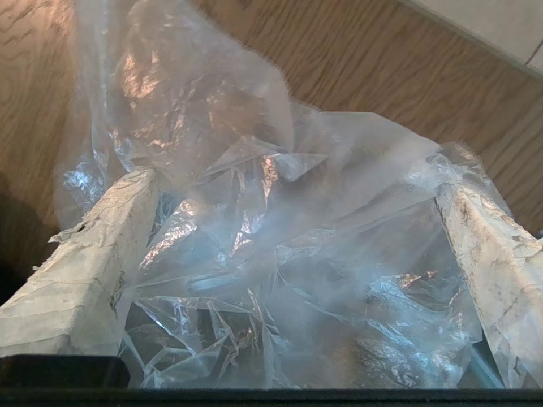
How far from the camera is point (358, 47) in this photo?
1.372 feet

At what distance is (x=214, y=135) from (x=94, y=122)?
0.198 metres

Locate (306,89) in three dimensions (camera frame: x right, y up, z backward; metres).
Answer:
(0.041, 0.135, -0.434)

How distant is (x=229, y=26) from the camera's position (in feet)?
1.423

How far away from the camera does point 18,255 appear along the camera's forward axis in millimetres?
538

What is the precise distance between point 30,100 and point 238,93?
0.983 ft

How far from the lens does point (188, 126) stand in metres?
0.420

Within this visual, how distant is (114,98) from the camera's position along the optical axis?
0.460 meters

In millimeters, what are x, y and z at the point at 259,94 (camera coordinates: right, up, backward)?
(-14, 125, -420)

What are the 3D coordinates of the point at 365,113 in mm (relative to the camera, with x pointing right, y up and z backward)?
(109, 105, -428)

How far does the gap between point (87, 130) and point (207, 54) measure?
0.194m

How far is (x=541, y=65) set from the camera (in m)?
0.396

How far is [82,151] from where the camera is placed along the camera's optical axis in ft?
1.608

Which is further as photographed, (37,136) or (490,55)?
(37,136)

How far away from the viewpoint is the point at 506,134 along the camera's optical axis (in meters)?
0.411

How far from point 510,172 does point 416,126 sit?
0.117 m

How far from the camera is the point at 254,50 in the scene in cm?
43.5

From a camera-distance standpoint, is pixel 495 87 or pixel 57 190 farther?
pixel 57 190

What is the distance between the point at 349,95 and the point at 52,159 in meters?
0.405

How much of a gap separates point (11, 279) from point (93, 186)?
0.652ft
